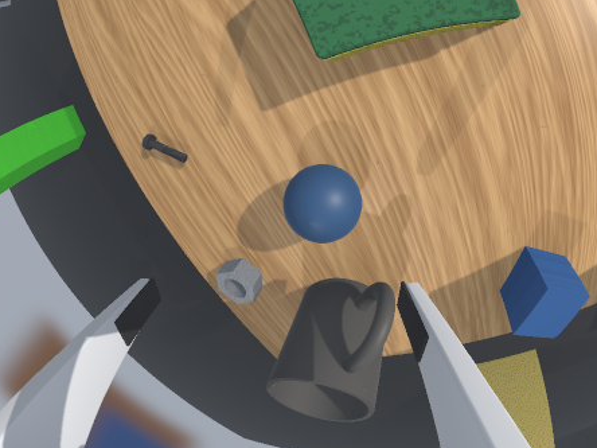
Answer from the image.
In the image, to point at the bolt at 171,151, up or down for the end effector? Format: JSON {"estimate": "up"}
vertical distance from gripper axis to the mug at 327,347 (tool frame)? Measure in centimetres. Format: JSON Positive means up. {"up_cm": -4.6}
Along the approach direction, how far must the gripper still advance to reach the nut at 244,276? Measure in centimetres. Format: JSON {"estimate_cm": 7.3}
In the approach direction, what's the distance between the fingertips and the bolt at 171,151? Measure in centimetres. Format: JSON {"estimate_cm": 7.5}
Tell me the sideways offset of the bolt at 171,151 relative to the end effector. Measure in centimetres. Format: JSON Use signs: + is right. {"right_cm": -7.8}
